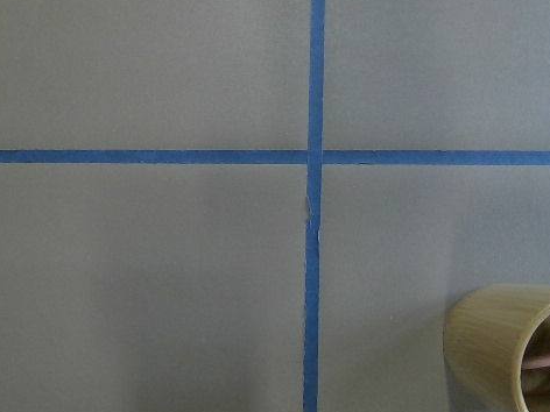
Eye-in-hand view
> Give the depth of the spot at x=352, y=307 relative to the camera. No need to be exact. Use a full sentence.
The camera is separated from the spot at x=352, y=307 by 377mm.
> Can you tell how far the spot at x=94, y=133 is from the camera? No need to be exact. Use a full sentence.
The depth of the spot at x=94, y=133 is 403mm.
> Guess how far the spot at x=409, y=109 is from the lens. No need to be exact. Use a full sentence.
From the viewpoint of this photo, the spot at x=409, y=109 is 391mm away.
